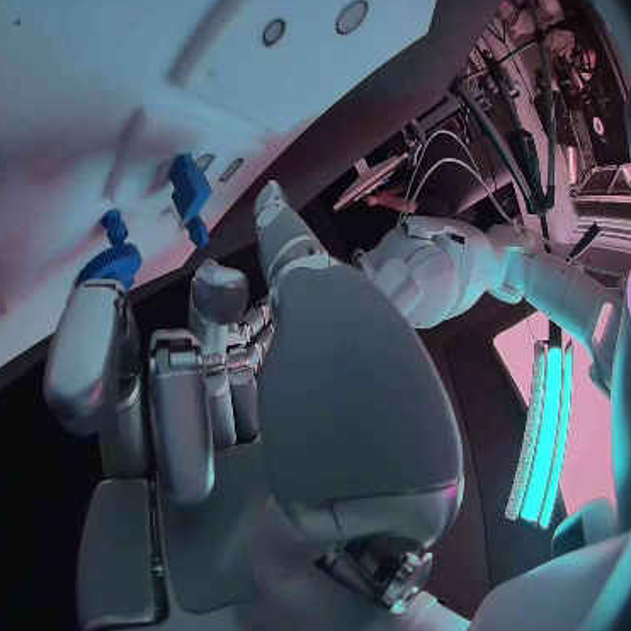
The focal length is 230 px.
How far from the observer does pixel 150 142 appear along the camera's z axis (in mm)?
77

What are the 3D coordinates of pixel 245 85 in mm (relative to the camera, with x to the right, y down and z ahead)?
(-32, -95, 91)

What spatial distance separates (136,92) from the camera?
0.183 feet

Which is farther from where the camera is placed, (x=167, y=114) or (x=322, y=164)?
(x=322, y=164)

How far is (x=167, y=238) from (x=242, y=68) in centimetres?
17.1

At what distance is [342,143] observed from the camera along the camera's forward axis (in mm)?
325

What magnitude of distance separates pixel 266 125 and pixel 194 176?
0.216 ft

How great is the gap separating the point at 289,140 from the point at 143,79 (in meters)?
0.165

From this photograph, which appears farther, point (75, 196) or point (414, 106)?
point (414, 106)

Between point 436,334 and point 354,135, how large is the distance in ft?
9.401

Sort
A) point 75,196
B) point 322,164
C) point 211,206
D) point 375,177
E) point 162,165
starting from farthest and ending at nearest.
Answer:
point 375,177 > point 322,164 > point 211,206 > point 162,165 > point 75,196

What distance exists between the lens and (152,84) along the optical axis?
59mm

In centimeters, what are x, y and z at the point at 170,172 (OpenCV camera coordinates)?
(-8.3, -6.9, 10.7)

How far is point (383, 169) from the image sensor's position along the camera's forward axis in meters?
1.343

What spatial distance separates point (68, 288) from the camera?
111 millimetres

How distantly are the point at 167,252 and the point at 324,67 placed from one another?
0.741 ft

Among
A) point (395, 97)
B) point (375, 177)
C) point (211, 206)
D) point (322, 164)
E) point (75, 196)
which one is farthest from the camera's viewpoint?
point (375, 177)

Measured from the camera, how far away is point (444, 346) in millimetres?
2566

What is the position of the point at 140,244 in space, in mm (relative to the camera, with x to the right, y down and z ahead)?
(-154, -51, 160)

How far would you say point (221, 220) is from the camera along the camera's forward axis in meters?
0.274

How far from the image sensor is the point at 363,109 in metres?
0.243

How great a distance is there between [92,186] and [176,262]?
0.740 ft

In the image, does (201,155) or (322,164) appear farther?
(322,164)
